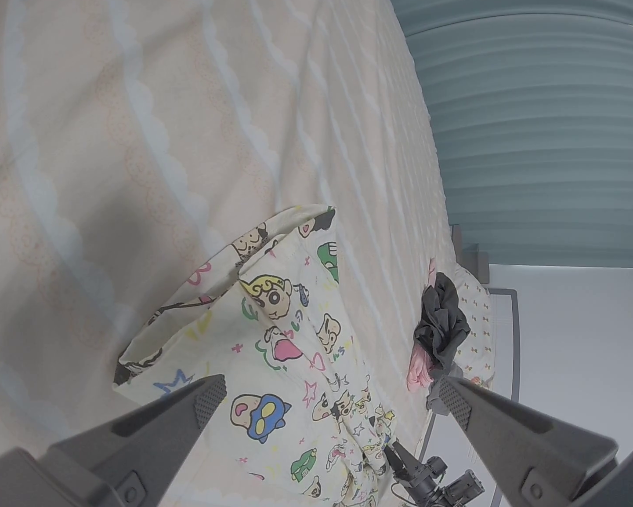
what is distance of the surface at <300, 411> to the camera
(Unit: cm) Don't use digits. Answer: Seventeen centimetres.
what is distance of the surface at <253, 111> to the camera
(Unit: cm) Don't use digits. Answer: Eighteen centimetres.
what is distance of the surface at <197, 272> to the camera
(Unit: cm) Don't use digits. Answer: Fourteen centimetres.
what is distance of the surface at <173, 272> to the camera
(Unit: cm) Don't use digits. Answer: Thirteen centimetres.
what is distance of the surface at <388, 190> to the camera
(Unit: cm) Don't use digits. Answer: Forty-three centimetres.
